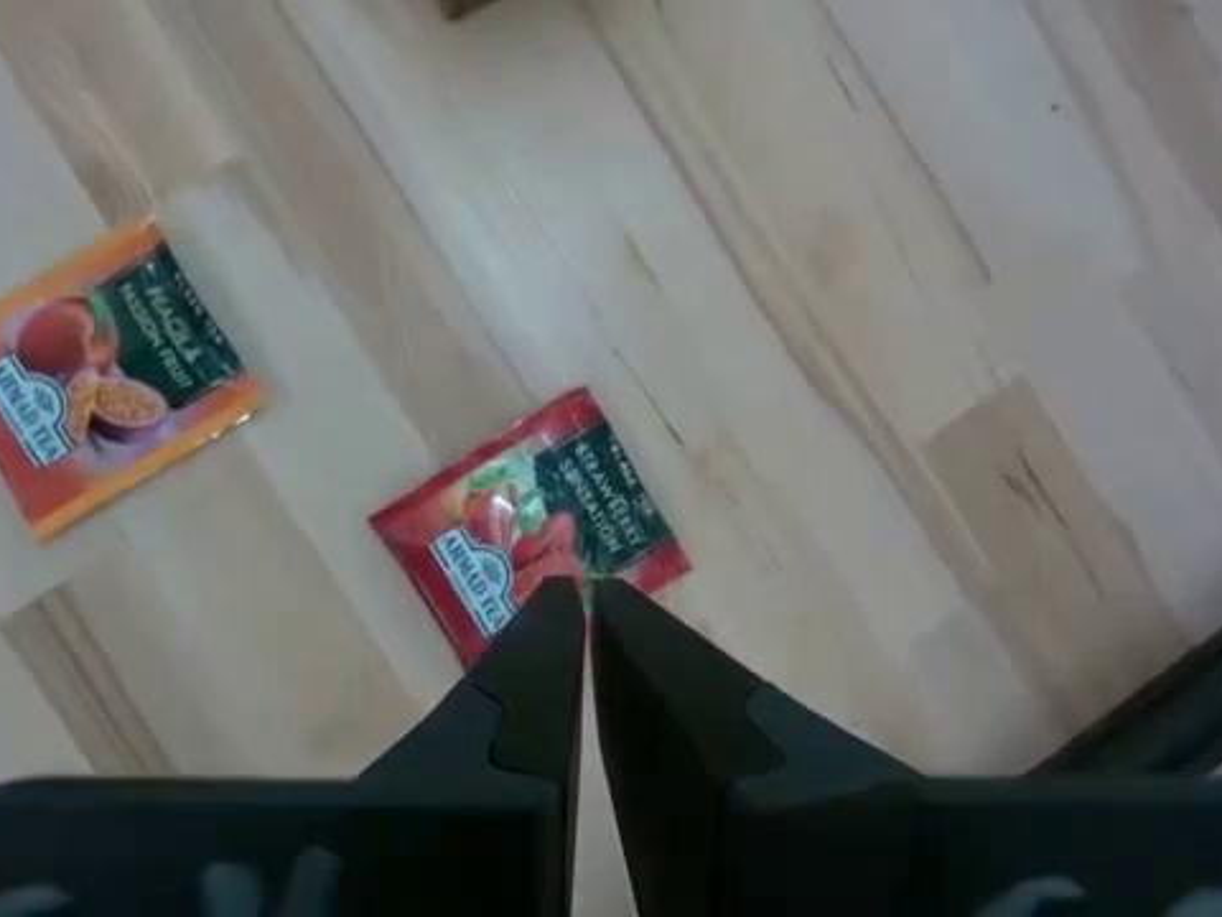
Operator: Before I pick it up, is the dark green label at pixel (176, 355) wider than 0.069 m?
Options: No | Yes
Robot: No
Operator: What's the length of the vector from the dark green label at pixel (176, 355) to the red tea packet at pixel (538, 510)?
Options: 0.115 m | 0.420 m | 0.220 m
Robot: 0.115 m
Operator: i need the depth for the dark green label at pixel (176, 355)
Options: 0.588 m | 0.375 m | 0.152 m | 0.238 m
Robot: 0.238 m
